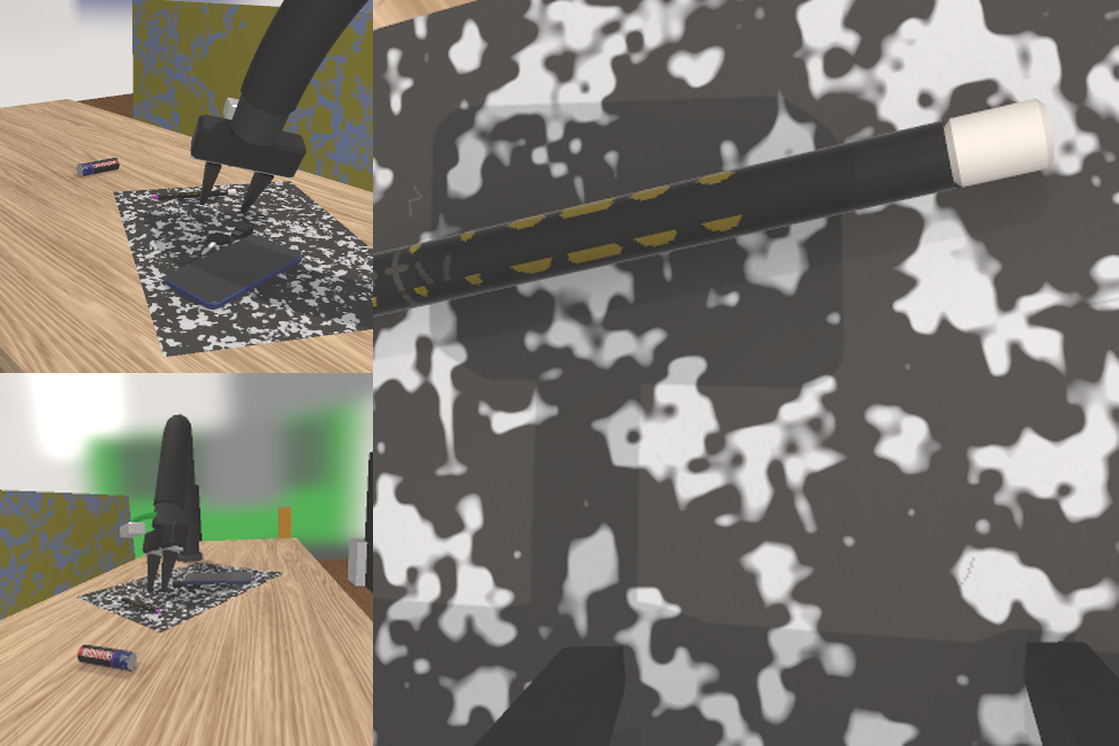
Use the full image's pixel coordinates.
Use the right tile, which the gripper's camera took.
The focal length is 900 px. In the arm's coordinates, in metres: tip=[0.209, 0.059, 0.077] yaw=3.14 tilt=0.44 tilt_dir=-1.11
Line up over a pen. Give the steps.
Pen: at (651, 221)
Going straight down, the gripper lands at: (836, 649)
Gap right in the picture ≈ -0.023 m
Gap up in the picture ≈ 0.060 m
Picture right, in the arm's axes = (cos(yaw), sin(yaw)) = (cos(3.14), sin(3.14)) = (-1.000, 0.002)
Picture up, in the arm's axes = (-sin(yaw), cos(yaw)) = (-0.002, -1.000)
Move = gap right × picture right + gap up × picture up = -0.023 × (-1.000, 0.002) + 0.060 × (-0.002, -1.000) = (0.023, -0.060) m
Target = tip + move = (0.209, 0.059) + (0.023, -0.060) = (0.232, -0.001) m
Distance to move = √(0.023² + (-0.060)²) = 0.064 m
Lined up to begin with (within 0.02 m)? 0.064 ≥ 0.02, so no
